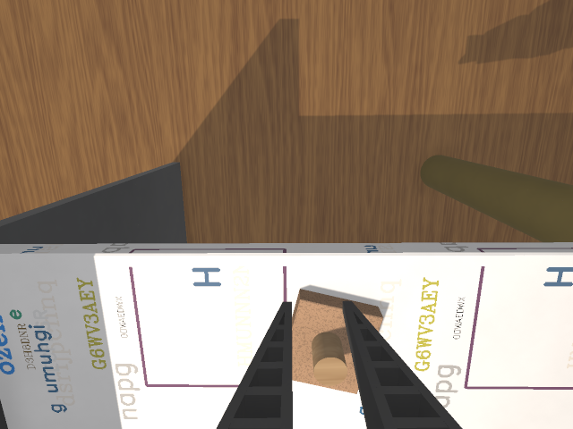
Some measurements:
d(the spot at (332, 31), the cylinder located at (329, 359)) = 816 millimetres
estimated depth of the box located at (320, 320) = 305 millimetres
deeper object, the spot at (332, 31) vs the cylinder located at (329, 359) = the spot at (332, 31)
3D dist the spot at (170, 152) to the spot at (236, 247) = 698 millimetres
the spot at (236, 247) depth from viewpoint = 330 millimetres
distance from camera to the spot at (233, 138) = 930 millimetres
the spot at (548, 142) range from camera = 916 millimetres
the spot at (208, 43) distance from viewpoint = 872 millimetres
